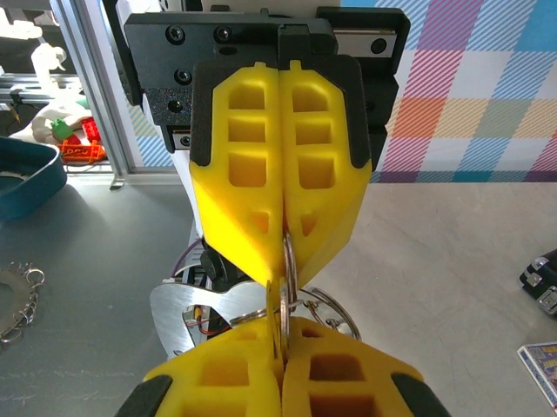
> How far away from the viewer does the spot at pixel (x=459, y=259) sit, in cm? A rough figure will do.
57
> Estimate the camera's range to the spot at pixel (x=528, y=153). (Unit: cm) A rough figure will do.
75
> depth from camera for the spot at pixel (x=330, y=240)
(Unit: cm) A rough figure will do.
9
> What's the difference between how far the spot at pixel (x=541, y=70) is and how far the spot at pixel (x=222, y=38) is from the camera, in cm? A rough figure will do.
51
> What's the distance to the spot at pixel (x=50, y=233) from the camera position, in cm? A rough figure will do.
59
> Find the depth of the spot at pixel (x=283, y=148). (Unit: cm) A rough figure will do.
9
